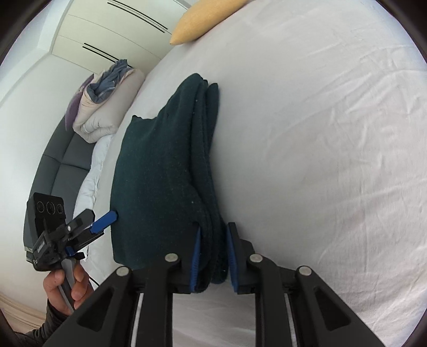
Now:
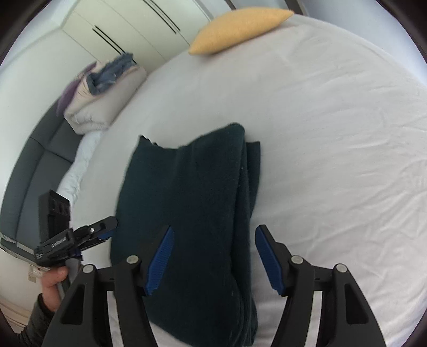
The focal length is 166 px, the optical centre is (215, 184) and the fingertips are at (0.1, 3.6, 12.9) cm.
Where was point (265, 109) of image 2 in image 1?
[229, 64]
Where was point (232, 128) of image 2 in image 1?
[191, 76]
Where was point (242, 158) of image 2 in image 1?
[198, 93]
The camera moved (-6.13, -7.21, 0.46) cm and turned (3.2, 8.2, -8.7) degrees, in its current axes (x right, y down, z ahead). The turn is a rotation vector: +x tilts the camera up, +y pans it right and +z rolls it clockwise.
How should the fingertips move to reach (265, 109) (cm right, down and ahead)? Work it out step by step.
Same point in image 1: (229, 64)
Lens distortion: significant, but it mostly cancels in the depth
Without the rotation = (229, 64) rotated by (-3.2, -8.2, 8.7) degrees = (222, 80)
Shift in x = 222 - 265 = -43 px
Pixels from centre = 222 - 215 = 7 px
Depth = (focal length * move right - pixels from centre * move ahead) / shift = (166 * (-6.13) - 7 * 0.46) / (-43) = (-1017.58 - 3.22) / (-43) = -1020.8 / (-43) = 23.7 cm
Right of the camera ≈ 8.1 cm
Down from the camera ≈ -12.1 cm
From the fingertips = (right, down, depth) - fingertips = (8.1, -12.1, 23.7) - (0.1, 3.6, 12.9) = (8.0, -15.7, 10.8) cm
Would closing now pinch that exact spot? no
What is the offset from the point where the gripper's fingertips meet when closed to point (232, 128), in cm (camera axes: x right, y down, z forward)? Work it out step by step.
Same point in image 1: (191, 76)
Lens distortion: significant, but it mostly cancels in the depth
Without the rotation = (191, 76) rotated by (-3.2, -8.2, 8.7) degrees = (183, 82)
Shift in x = 183 - 232 = -49 px
Pixels from centre = 183 - 215 = -32 px
Depth = (focal length * move right - pixels from centre * move ahead) / shift = (166 * (-6.13) - (-32) * 0.46) / (-49) = (-1017.58 - (-14.72)) / (-49) = -1002.86 / (-49) = 20.5 cm
Right of the camera ≈ 2.3 cm
Down from the camera ≈ -7.3 cm
From the fingertips = (right, down, depth) - fingertips = (2.3, -7.3, 20.5) - (0.1, 3.6, 12.9) = (2.2, -10.9, 7.6) cm
Would closing now pinch that exact spot? no
